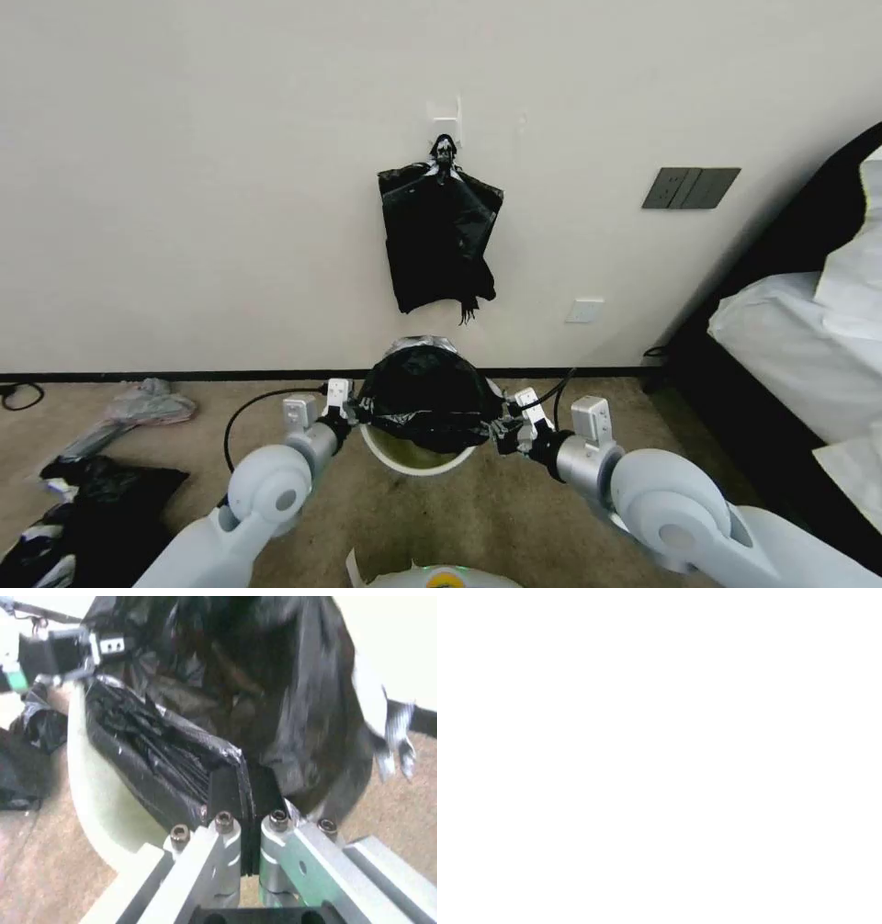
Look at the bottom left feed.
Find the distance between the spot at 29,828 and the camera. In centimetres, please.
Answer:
70.4 cm
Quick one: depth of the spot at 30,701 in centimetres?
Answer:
77.5 cm
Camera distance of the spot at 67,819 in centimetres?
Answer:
69.0 cm
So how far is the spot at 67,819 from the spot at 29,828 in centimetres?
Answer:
13.5 cm
